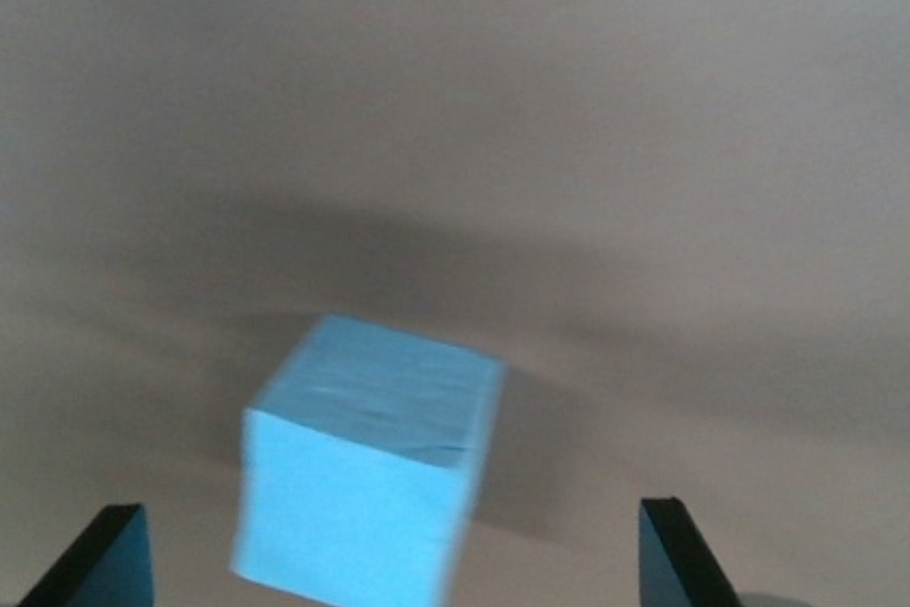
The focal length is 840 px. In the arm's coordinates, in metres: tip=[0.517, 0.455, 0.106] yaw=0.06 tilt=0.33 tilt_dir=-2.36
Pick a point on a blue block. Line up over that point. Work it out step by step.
Blue block: pixel (366, 435)
Where the gripper would land: (496, 298)
Error right in the image ≈ -0.021 m
Error up in the image ≈ -0.012 m
Image right, in the arm's axes = (cos(yaw), sin(yaw)) = (cos(0.06), sin(0.06)) = (0.998, 0.060)
Image up, in the arm's axes = (-sin(yaw), cos(yaw)) = (-0.060, 0.998)
Move = error right × image right + error up × image up = -0.021 × (0.998, 0.060) + (-0.012) × (-0.060, 0.998) = (-0.020, -0.013) m
New position = tip + move = (0.517, 0.455) + (-0.020, -0.013) = (0.497, 0.442) m
Length of the move = √((-0.020)² + (-0.013)²) = 0.024 m
Already lined up (within 0.02 m)? 0.024 ≥ 0.02, so no
